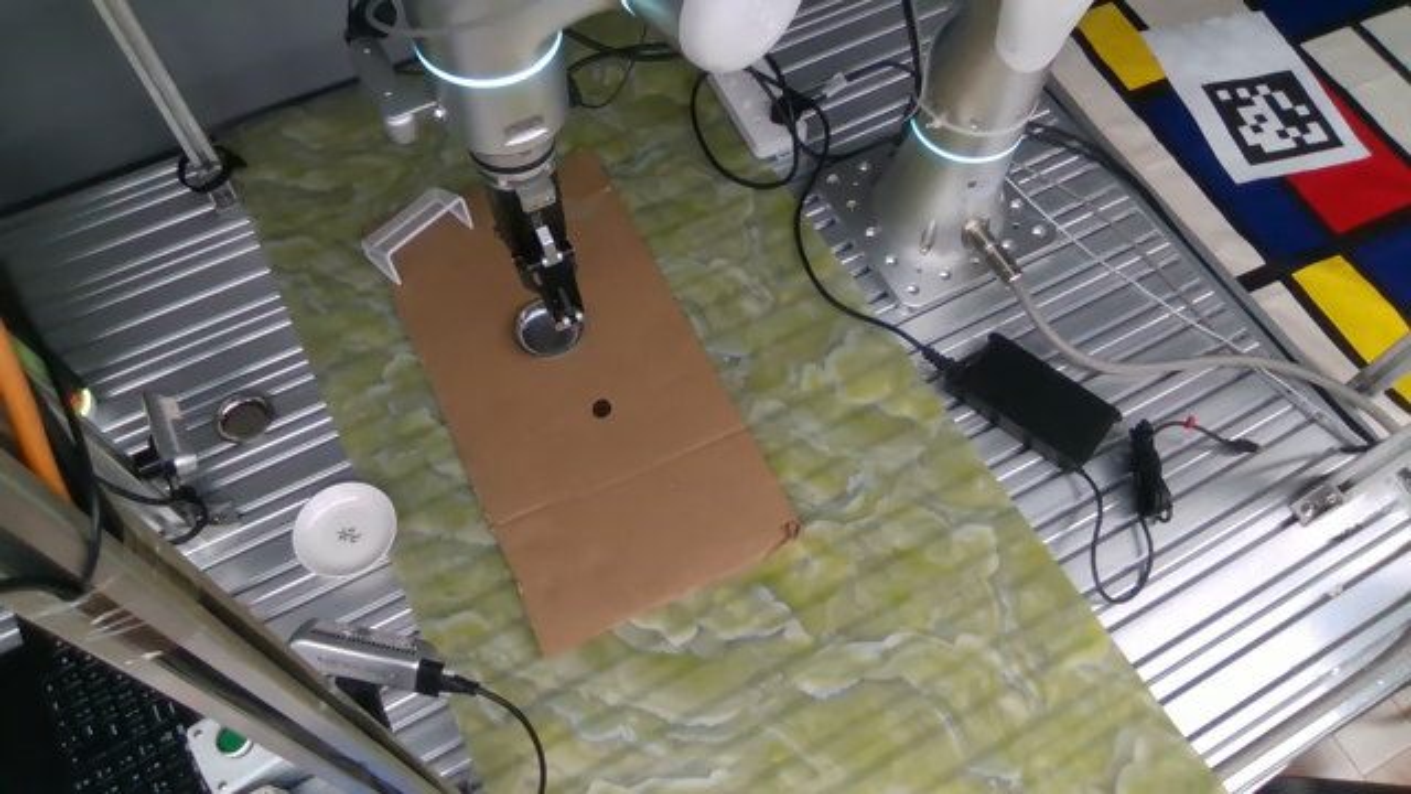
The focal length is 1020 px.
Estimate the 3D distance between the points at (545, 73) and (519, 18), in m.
0.06
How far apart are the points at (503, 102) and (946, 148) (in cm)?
55.4
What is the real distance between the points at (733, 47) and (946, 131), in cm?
48.6
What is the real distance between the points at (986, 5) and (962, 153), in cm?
19.0
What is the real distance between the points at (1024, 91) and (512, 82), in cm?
55.3
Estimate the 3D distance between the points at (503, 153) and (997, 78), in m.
0.51
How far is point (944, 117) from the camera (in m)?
1.06
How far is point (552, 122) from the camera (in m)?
0.75
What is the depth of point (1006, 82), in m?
0.99
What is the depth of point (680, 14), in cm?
62.9
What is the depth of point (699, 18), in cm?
62.3
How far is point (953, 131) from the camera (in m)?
1.06
